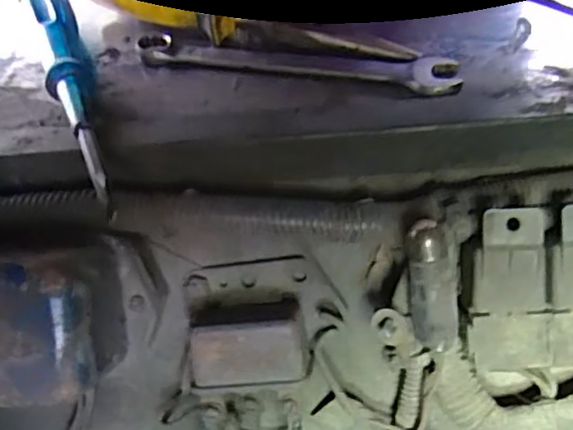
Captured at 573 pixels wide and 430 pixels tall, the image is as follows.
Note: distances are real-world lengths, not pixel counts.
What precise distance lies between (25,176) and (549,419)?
0.255 meters

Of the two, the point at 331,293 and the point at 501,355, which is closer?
the point at 501,355

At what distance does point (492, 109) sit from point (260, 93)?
0.111m

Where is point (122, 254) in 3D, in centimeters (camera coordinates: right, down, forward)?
(-6.9, 1.7, 25.8)

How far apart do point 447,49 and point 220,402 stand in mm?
203

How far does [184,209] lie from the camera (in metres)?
0.256

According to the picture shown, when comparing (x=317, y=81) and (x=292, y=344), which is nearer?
(x=292, y=344)

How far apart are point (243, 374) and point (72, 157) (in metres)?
0.130

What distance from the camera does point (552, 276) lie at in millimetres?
228

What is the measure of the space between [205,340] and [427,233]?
0.104 m

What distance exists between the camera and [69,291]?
218mm

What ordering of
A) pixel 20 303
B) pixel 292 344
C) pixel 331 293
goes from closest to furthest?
pixel 20 303 < pixel 292 344 < pixel 331 293

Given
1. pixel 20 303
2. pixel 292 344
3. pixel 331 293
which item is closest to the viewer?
pixel 20 303

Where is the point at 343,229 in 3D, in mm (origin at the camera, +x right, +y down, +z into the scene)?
(24, 6, 254)

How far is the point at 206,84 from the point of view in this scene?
0.308 m

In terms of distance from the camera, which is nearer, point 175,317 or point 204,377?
point 204,377

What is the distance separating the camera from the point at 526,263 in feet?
0.745

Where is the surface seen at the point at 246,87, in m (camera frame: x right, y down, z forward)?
(-0.020, -0.064, 0.301)

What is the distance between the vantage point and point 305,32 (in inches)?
12.12

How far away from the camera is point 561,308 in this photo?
230 mm

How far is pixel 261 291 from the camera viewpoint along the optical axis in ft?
0.916

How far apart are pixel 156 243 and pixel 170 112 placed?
0.064m

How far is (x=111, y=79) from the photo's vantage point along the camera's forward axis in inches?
12.84
